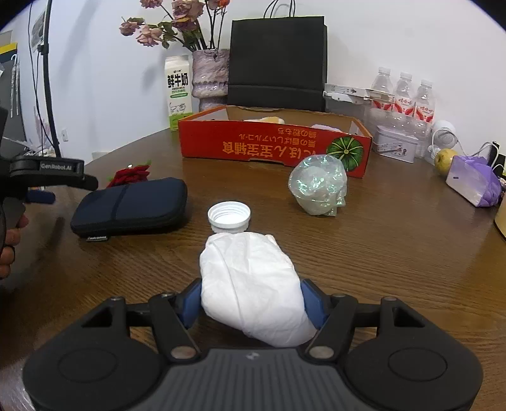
**Question:** How wide do my fingers need to spread to hold the iridescent crumpled wrap? (in m)
**Answer:** 0.063 m

**Question:** Which is closest to the camera between the table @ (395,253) and the red cardboard box?
**Answer:** the table

**Question:** If you measured from the camera, would the dark blue pouch or the black paper bag be closer?
**Answer:** the dark blue pouch

